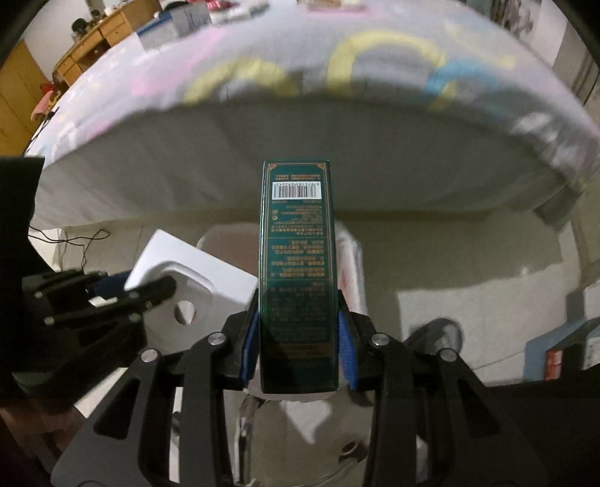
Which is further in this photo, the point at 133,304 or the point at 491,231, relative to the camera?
the point at 491,231

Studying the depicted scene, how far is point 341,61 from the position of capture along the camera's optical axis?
0.13m

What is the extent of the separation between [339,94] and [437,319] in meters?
0.49

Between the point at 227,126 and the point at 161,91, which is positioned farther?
the point at 227,126

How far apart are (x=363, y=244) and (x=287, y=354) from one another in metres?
0.47

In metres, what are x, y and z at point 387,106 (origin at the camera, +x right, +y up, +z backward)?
(0.074, 0.114, -0.162)

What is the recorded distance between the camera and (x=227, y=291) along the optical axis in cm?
15.1

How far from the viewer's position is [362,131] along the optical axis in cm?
19.8

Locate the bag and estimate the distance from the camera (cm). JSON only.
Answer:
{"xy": [351, 262], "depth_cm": 29.6}

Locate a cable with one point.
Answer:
(71, 240)

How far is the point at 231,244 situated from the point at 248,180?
0.386 feet

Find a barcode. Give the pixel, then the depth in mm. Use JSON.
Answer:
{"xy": [296, 190], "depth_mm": 119}

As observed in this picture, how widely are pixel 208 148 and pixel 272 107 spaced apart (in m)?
0.09

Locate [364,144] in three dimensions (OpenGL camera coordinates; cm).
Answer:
(6.6, 9.9, -21.8)

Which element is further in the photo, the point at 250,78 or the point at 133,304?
the point at 250,78

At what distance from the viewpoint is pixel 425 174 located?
258 millimetres

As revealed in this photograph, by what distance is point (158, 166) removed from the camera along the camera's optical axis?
0.24 metres

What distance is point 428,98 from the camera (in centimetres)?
13.5

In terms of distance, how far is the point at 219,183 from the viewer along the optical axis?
297mm

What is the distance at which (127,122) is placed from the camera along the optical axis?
15.5 cm
